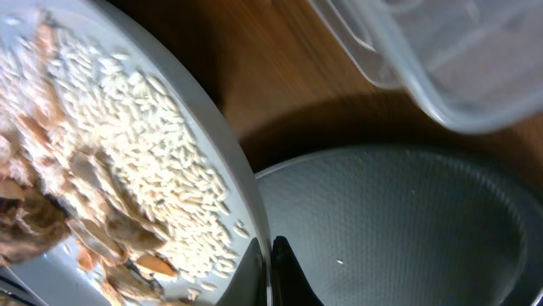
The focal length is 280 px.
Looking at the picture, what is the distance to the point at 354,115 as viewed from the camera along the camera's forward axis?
198 mm

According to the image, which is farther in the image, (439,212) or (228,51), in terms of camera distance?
(439,212)

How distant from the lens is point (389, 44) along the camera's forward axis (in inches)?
6.71

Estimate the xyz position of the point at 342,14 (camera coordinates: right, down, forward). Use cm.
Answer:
(4.2, -8.3, 16.3)

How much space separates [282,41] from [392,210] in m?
0.169

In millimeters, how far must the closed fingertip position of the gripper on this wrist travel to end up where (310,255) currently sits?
190

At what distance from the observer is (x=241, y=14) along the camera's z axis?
6.59 inches

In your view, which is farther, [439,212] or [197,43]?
[439,212]

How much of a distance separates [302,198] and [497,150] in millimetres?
155

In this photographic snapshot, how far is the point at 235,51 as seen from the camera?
178 mm

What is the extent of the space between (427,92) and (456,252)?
17.4cm

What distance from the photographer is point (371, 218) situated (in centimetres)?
24.5

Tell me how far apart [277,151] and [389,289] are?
208 millimetres

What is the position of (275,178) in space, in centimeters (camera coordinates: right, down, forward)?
(0.2, 2.1, 22.4)

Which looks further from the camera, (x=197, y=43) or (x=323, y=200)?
(x=323, y=200)

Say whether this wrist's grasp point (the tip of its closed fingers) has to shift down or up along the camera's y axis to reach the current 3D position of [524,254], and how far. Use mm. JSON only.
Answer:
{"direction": "down", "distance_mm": 61}

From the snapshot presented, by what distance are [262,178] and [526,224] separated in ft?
0.762

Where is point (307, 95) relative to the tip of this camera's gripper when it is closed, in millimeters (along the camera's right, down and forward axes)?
(25, -74, 96)

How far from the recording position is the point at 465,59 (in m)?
0.177

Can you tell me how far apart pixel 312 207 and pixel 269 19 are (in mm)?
152

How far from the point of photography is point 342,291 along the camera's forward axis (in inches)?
11.74

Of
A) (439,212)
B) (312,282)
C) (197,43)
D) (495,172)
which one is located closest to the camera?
(197,43)

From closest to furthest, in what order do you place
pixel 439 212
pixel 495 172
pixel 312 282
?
pixel 495 172, pixel 439 212, pixel 312 282

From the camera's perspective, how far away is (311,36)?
173 mm

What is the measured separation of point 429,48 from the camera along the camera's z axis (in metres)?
0.171

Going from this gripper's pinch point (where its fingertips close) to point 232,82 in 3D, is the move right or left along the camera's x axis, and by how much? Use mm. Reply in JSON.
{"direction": "left", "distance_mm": 26}

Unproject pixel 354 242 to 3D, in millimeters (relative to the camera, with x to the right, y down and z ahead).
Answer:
(78, 84, 261)
